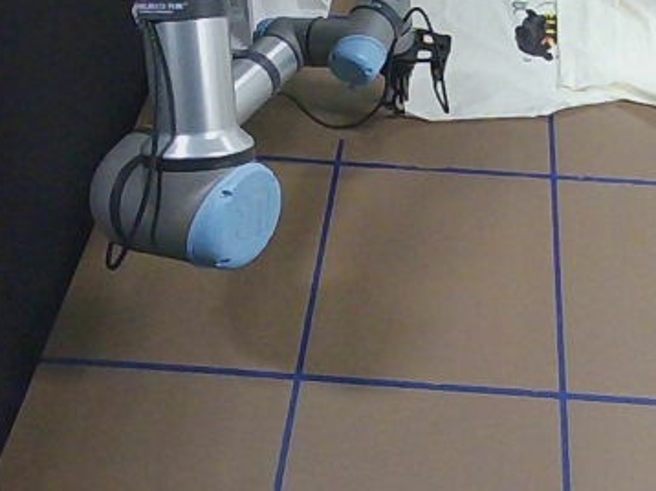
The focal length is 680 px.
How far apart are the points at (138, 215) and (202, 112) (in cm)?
13.2
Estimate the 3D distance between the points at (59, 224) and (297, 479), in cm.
60.0
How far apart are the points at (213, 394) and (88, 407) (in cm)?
18.1
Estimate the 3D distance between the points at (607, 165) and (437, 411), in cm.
55.3
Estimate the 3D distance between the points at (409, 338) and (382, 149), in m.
0.38
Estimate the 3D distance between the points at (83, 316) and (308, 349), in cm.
36.9
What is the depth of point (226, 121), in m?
0.70
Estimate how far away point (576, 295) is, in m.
1.10
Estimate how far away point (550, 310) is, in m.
1.08
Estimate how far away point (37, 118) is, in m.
1.06
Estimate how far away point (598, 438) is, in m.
0.97
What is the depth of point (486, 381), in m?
1.02
